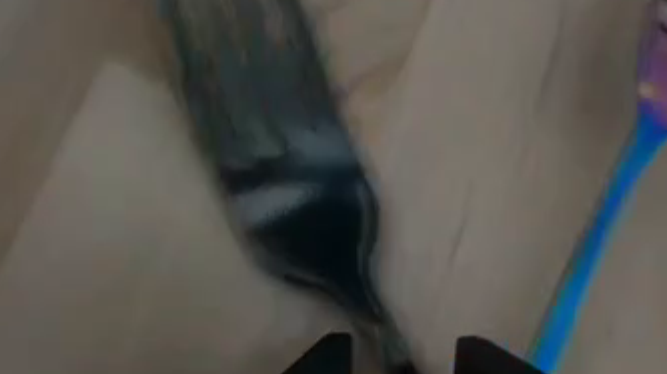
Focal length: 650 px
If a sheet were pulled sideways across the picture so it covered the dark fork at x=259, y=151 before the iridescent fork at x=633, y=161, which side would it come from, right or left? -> Left.
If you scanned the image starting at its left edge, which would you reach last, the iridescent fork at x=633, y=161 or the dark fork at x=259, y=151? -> The iridescent fork.
